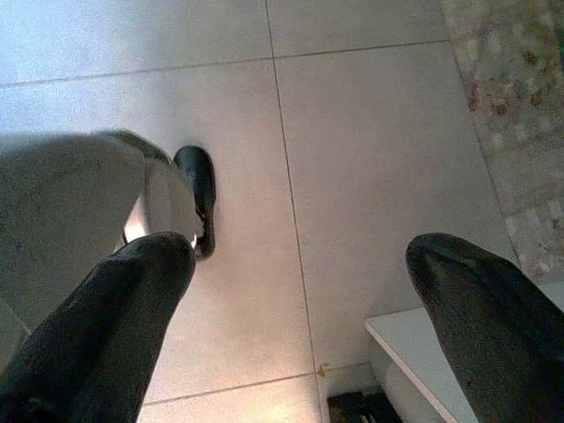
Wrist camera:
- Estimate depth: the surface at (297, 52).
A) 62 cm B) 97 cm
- A
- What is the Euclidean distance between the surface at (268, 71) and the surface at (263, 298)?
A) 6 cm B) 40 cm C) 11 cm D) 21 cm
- B
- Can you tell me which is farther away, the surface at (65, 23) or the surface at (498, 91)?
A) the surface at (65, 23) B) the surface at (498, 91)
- B
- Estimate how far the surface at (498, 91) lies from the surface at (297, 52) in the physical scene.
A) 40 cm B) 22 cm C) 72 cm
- A
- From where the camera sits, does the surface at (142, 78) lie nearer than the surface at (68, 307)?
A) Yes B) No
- B
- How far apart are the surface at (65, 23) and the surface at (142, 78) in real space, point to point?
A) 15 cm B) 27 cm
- A
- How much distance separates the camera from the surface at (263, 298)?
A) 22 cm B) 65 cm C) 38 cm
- B
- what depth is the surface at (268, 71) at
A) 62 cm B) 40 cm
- A
